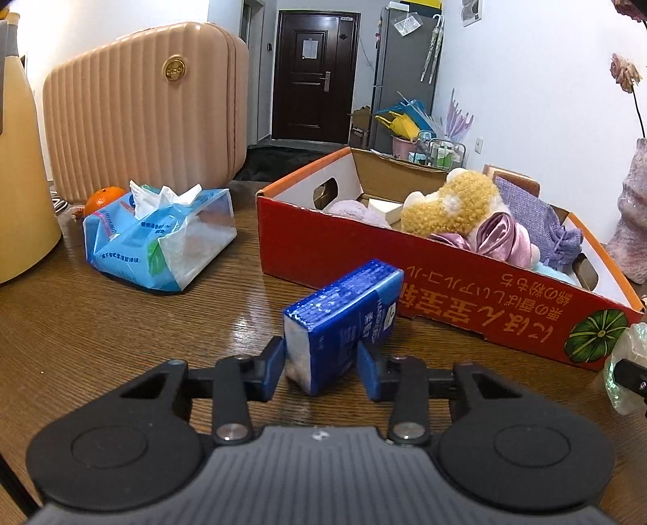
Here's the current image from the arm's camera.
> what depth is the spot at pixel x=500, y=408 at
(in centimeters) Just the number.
6.1
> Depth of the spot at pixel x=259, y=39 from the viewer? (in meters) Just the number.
2.939
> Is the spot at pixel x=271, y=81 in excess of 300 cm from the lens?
Yes
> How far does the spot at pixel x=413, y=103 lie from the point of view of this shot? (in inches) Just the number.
82.1
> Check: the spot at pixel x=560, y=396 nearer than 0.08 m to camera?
No
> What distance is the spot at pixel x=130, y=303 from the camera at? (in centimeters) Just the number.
20.6
